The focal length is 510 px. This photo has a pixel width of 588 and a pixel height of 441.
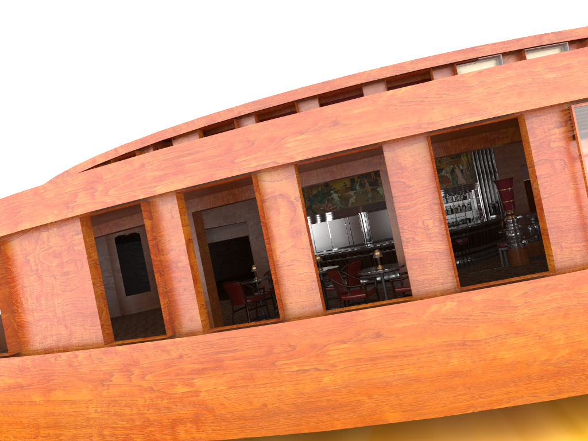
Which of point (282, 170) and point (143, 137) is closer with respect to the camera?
point (282, 170)

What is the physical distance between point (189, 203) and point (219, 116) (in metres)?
1.45

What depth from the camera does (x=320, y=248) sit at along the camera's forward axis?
16886mm

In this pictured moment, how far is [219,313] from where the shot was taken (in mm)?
8303

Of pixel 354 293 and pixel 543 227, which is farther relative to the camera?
pixel 354 293

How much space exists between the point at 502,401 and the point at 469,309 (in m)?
0.86

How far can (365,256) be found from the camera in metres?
14.0

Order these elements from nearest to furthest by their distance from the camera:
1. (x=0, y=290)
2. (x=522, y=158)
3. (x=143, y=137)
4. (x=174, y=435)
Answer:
(x=174, y=435)
(x=0, y=290)
(x=143, y=137)
(x=522, y=158)

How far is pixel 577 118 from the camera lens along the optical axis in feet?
14.9

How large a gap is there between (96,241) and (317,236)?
6.86m

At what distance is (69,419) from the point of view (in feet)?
19.1

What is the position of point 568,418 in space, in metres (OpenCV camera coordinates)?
(2.69, 1.87, 4.99)

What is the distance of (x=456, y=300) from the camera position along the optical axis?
4531mm

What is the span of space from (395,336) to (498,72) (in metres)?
2.50

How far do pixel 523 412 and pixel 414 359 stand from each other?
5.52ft

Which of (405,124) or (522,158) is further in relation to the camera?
(522,158)

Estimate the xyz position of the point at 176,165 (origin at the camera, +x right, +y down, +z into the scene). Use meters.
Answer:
(-1.17, -0.61, 5.05)

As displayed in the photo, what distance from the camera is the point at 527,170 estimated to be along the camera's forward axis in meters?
16.9

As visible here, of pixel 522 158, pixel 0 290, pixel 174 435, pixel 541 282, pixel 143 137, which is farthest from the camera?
pixel 522 158

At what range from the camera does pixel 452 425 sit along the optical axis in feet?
17.6

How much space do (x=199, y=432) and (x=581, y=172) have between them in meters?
4.43

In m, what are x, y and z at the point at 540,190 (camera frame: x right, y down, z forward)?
(2.26, -0.34, 4.66)

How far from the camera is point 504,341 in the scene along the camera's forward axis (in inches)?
177
